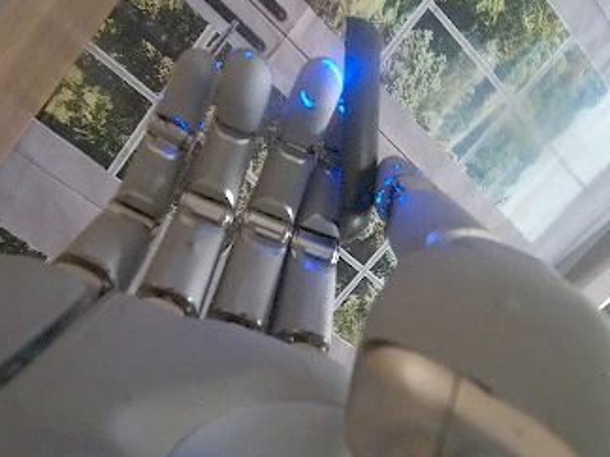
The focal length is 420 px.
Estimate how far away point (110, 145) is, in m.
0.55
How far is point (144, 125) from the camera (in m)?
0.55
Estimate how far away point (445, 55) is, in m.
0.58
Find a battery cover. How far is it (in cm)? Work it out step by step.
Location: (362, 111)
Endpoints: (356, 236), (363, 20)
Size in pixels = sqrt((363 - 356)^2 + (236 - 20)^2) = 216 px
True size ≈ 6.3 cm
Depth = focal length * true size / size in pixels = 420 * 6.3 / 216 = 12.2 cm
